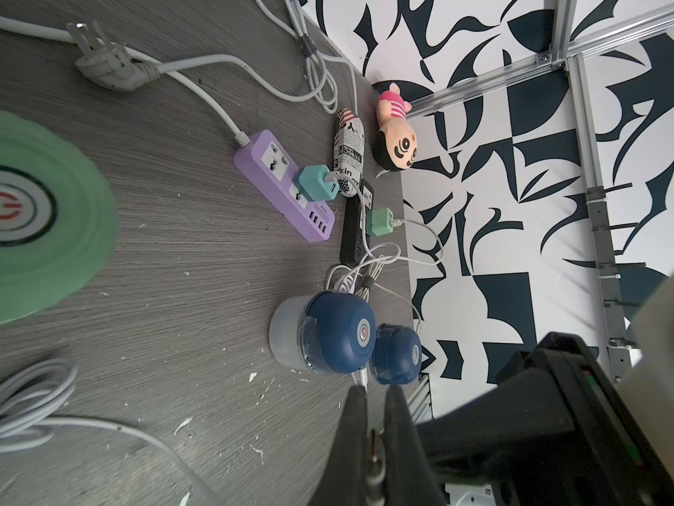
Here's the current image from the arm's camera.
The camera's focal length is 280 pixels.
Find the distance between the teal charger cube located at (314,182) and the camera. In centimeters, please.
The depth is 35.3cm.
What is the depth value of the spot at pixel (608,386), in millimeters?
It's roughly 98mm from the lens.
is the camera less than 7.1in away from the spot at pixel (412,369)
No
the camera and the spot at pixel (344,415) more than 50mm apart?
Yes
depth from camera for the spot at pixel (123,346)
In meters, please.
Roughly 0.247m.
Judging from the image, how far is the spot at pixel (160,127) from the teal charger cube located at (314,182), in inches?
About 6.2in, straight-line.
